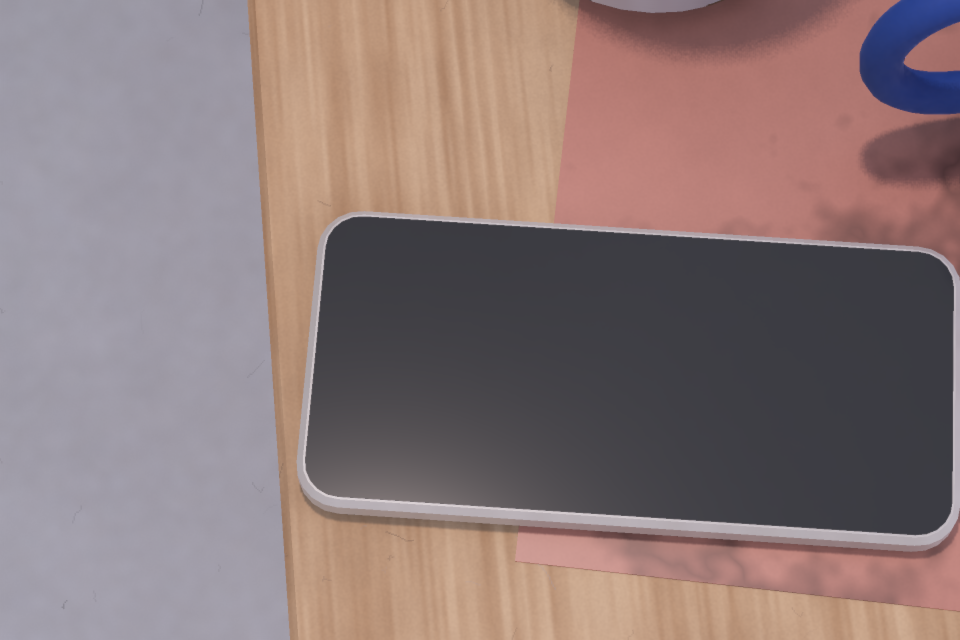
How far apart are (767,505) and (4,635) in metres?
0.789

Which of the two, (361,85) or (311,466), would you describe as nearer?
(311,466)

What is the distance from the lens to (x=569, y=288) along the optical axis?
2.000ft

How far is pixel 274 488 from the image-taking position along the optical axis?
1.338 meters

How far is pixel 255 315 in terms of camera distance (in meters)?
1.371

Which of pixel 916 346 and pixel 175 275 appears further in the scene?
pixel 175 275

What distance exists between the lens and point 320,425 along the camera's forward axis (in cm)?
59.8

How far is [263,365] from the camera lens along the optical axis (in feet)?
4.466

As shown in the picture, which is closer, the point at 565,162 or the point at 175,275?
the point at 565,162

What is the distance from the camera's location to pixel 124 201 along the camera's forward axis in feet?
4.572

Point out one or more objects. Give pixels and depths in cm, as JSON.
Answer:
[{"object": "phone", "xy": [633, 381], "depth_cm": 60.2}]

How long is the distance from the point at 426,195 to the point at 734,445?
9.6 centimetres

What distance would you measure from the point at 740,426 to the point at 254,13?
0.158m

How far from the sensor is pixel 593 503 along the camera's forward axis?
591mm

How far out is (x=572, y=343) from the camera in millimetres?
605

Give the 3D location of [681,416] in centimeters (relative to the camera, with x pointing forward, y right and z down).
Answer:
(59.9, 4.6, 2.2)

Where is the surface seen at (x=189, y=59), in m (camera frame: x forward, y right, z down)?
(1.423, -0.157, -0.141)

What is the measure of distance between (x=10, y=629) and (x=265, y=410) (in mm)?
169
